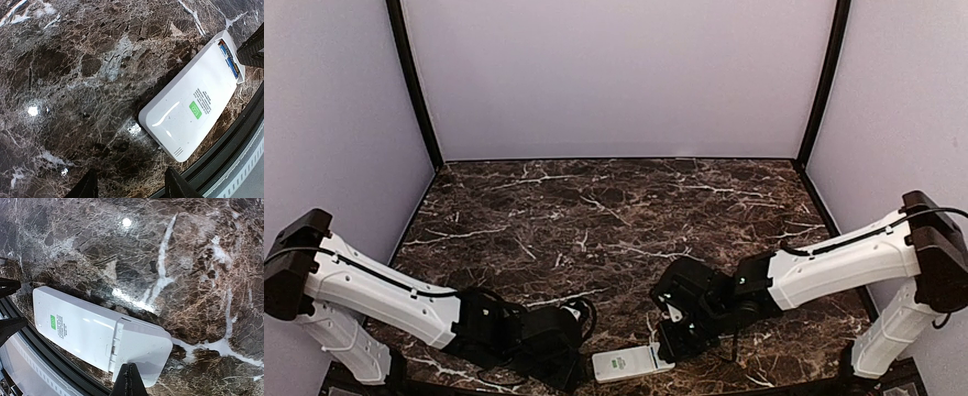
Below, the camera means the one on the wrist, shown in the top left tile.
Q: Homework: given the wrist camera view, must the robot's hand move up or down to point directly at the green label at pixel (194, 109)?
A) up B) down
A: A) up
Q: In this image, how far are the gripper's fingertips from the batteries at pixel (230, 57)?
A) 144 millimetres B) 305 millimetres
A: A) 144 millimetres
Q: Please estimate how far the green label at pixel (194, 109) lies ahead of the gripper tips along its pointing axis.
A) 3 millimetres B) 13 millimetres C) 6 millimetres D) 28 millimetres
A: D) 28 millimetres
